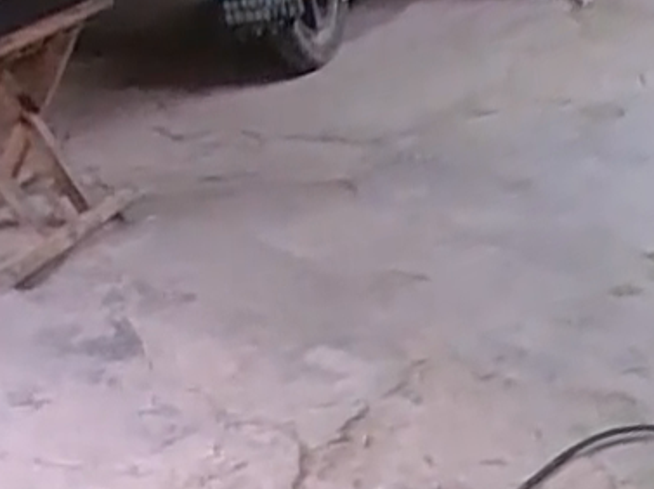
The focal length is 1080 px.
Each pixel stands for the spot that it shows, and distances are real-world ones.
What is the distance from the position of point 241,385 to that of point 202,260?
260 millimetres

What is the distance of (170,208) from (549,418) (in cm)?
66.7

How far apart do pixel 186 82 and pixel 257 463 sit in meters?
1.22

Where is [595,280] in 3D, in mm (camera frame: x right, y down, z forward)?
(366, 49, 1503)

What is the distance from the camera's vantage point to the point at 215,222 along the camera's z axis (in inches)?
63.81

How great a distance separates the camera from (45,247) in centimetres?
157.5

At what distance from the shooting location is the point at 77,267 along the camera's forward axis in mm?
1542

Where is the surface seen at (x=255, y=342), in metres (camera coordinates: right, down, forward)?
(-0.090, 0.124, 1.357)

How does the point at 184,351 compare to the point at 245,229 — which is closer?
the point at 184,351

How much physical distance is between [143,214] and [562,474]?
743 mm

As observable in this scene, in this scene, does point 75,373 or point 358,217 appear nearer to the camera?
point 75,373

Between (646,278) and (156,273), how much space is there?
68.0 centimetres

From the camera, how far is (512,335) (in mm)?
1391

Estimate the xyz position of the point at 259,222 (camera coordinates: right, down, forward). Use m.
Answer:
(-0.103, -0.033, 1.632)

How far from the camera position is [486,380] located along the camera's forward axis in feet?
4.34

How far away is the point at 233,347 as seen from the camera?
135.1 centimetres

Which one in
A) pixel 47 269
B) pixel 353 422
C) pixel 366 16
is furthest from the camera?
pixel 366 16

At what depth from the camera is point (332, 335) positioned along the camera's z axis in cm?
138.5

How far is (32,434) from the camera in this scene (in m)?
1.34

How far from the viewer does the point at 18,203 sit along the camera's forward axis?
5.256 ft

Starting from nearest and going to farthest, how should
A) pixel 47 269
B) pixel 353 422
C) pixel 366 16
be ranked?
pixel 353 422
pixel 47 269
pixel 366 16

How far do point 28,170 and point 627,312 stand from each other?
0.90 m

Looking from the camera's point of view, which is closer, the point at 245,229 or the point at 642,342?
the point at 642,342
